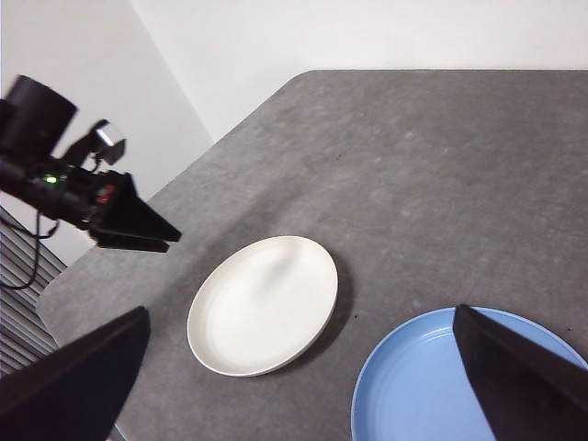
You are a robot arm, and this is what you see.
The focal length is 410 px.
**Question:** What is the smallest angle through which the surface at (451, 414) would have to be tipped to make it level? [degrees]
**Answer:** 3

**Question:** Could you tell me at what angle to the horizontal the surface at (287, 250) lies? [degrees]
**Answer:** 30

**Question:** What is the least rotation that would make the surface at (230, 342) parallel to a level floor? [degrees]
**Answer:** 3

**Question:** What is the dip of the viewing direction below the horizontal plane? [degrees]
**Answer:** 39

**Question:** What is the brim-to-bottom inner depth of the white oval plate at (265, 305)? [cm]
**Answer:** 2

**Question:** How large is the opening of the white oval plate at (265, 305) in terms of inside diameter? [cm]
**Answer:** 19

